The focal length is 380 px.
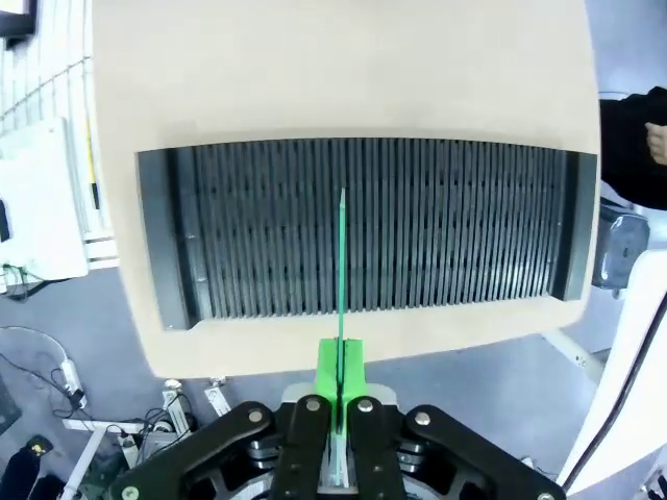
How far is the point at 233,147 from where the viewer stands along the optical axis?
0.328 metres

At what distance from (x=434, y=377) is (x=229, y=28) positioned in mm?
1554

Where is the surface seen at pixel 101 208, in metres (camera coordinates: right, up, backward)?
(-0.348, 0.078, -0.480)

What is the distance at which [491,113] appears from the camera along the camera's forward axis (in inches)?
14.31

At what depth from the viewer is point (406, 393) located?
1.562 m

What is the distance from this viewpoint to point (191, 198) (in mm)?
338

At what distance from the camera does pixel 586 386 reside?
5.694 feet

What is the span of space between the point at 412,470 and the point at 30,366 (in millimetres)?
2007

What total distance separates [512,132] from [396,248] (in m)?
0.192

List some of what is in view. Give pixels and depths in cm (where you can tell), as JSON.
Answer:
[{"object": "slotted rack", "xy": [239, 228], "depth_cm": 35.3}, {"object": "BCB", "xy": [341, 250]}]

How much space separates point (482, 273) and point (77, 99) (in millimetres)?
601

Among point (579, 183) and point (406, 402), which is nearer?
point (579, 183)

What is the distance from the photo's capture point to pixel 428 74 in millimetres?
345

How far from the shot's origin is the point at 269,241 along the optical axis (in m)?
0.360

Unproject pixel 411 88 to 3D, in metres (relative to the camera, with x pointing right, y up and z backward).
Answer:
(0.080, 0.178, -0.349)

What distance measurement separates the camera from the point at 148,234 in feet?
1.055

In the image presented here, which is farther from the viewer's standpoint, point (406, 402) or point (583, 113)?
point (406, 402)
